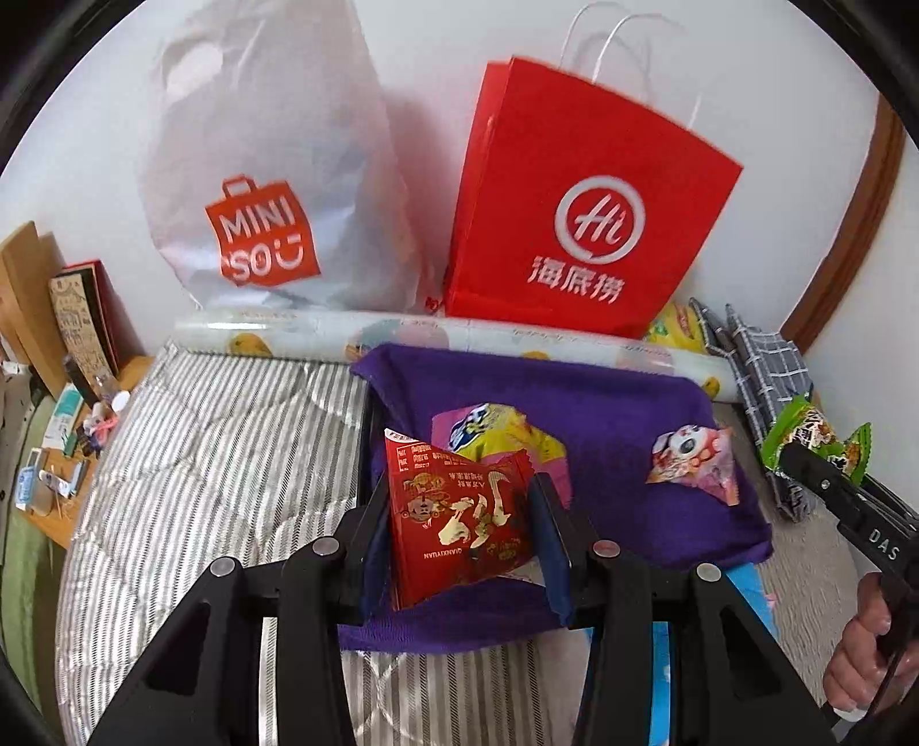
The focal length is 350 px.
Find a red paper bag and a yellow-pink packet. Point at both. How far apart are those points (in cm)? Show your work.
Red paper bag: at (580, 201), depth ≈ 25.7 cm
Yellow-pink packet: at (500, 431), depth ≈ 19.8 cm
Gap across the image ≈ 19.8 cm
Depth gap = 25.7 - 19.8 = 5.9 cm
Distance = sqrt(gap across the image^2 + depth gap^2) = sqrt(19.8^2 + 5.9^2) = 20.7 cm
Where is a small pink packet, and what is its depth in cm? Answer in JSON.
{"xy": [695, 459], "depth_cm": 24.9}
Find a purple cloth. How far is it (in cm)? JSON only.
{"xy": [609, 402], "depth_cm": 32.2}
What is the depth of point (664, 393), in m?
0.333
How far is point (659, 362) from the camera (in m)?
0.332
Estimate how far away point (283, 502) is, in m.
0.201
